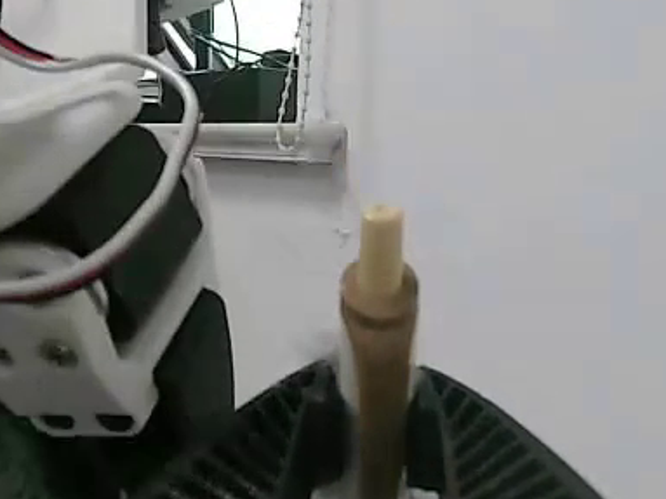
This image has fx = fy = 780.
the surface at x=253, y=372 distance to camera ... 73.8 cm
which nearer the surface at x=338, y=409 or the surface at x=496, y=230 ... the surface at x=338, y=409
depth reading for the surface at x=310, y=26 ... 65.2 cm
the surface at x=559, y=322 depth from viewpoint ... 49.1 cm
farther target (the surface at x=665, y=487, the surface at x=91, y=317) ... the surface at x=665, y=487
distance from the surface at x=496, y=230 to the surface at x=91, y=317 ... 43.6 cm
